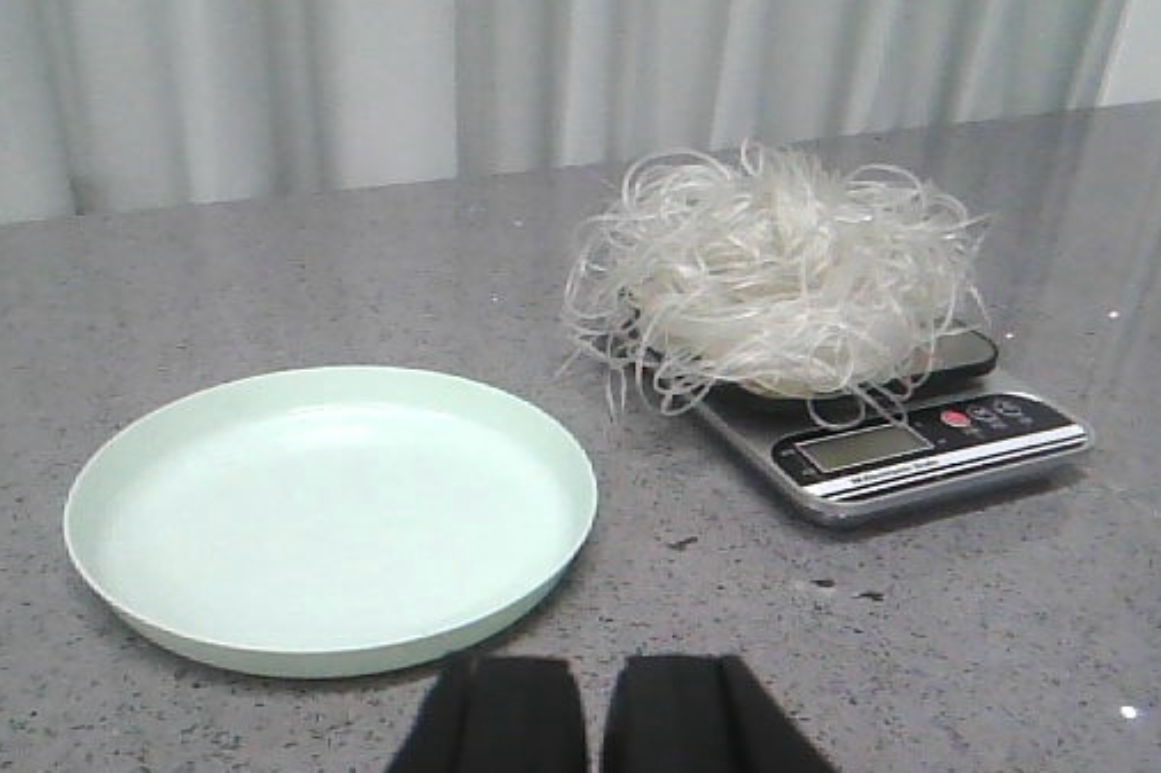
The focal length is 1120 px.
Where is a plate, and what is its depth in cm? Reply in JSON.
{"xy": [331, 521], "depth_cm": 41.5}
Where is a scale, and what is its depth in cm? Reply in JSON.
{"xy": [974, 432], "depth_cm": 46.4}
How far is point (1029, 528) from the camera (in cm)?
44.4
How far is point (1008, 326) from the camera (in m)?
0.615
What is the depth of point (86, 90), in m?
0.679
